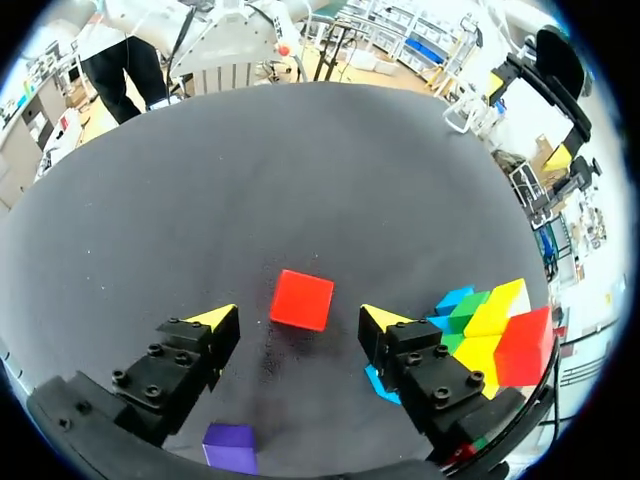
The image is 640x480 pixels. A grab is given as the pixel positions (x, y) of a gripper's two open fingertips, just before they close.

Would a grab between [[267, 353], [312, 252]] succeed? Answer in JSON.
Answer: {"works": true}

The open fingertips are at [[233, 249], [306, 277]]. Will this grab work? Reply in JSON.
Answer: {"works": false, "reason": "finger_hits_object"}

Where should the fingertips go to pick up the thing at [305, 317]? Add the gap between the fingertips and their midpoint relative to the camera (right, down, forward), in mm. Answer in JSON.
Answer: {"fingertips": [[255, 292], [334, 313]], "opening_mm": 53, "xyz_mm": [-7, 45, 129]}

